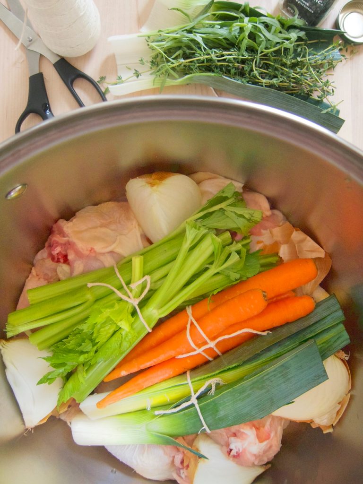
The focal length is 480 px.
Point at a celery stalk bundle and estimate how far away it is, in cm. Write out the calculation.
Position in the image: (115, 319)
Edges: (39, 381), (260, 215)
Size in the image = sqrt((260 - 39)^2 + (381 - 215)^2) = 276 px
Actual size: about 22.3 cm
Depth = focal length * actual size / size in the image = 480 * 22.3 / 276 = 38.8 cm
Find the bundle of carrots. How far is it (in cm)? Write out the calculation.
Position in the image: (217, 323)
Edges: (97, 404), (315, 270)
Size in the image = sqrt((315 - 97)^2 + (404 - 270)^2) = 256 px
Actual size: about 21.6 cm
Depth = focal length * actual size / size in the image = 480 * 21.6 / 256 = 40.5 cm
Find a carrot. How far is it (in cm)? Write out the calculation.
Position in the image: (192, 361)
Edges: (97, 404), (311, 298)
Size in the image = sqrt((311 - 97)^2 + (404 - 298)^2) = 239 px
Actual size: about 20.2 cm
Depth = focal length * actual size / size in the image = 480 * 20.2 / 239 = 40.6 cm
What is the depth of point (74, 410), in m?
0.413
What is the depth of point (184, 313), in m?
0.405
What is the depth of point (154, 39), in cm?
43.1
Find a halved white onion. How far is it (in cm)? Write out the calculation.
Position in the image: (162, 202)
Edges: (132, 208), (199, 192)
Size in the image = sqrt((199 - 132)^2 + (208 - 192)^2) = 69 px
Actual size: about 5.9 cm
Depth = focal length * actual size / size in the image = 480 * 5.9 / 69 = 41.0 cm
